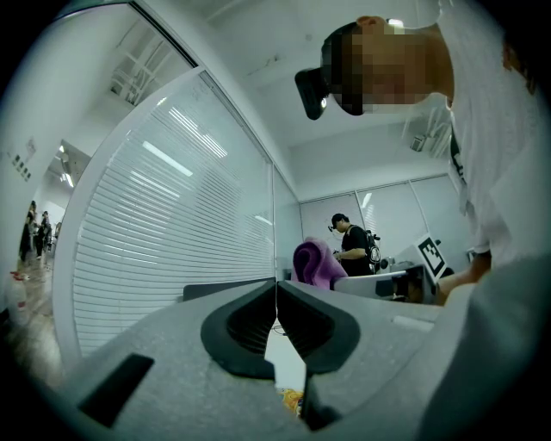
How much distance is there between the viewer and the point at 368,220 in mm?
2019

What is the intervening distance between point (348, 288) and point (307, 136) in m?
3.16

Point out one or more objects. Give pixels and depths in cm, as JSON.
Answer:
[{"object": "cloth", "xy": [312, 263], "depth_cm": 13.4}]

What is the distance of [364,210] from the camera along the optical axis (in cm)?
209.2

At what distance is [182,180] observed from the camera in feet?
1.70

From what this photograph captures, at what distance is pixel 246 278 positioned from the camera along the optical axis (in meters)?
0.82

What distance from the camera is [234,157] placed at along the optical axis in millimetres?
934

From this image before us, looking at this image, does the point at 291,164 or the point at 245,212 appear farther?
the point at 291,164

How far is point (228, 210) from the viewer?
79.1 centimetres

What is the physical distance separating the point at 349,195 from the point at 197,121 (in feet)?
8.29

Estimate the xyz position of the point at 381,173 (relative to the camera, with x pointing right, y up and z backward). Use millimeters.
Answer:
(2035, 892, -2005)

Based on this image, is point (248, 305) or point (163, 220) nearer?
point (248, 305)

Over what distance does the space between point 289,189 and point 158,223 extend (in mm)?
2005

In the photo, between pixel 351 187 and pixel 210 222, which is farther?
pixel 351 187

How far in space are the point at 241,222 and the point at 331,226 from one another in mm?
1902

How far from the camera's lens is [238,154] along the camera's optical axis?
999mm

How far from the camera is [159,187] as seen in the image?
0.41 m

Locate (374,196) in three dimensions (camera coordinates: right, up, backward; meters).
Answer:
(1.832, 0.433, -2.063)
